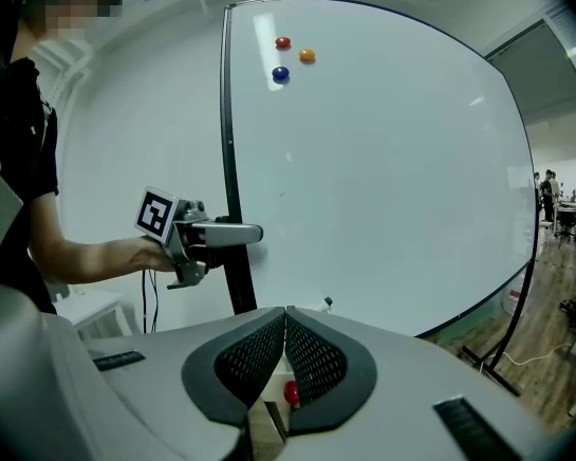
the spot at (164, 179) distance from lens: 70.1 centimetres.
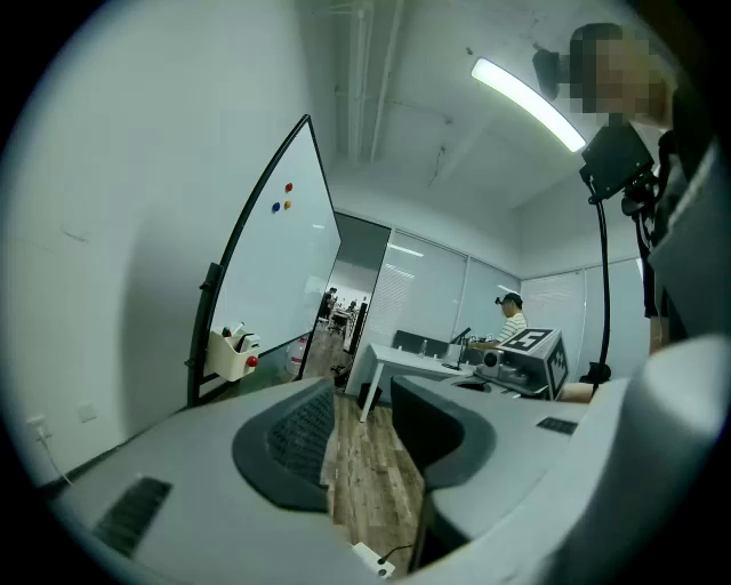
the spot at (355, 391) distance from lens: 179.8 centimetres.
